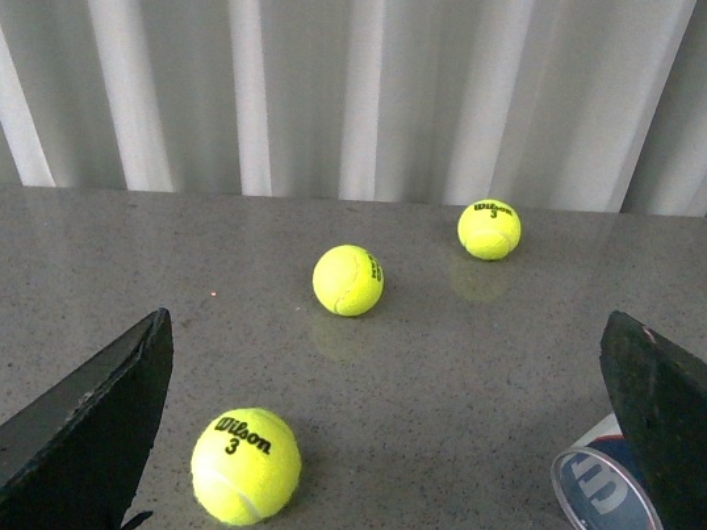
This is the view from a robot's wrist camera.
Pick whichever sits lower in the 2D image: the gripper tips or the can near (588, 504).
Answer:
the can near (588, 504)
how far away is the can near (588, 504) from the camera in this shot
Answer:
approx. 0.322 meters
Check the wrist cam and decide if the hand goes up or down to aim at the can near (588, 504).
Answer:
down
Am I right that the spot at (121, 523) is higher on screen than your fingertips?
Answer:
no
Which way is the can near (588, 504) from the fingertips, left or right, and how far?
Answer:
right: 0.148 meters
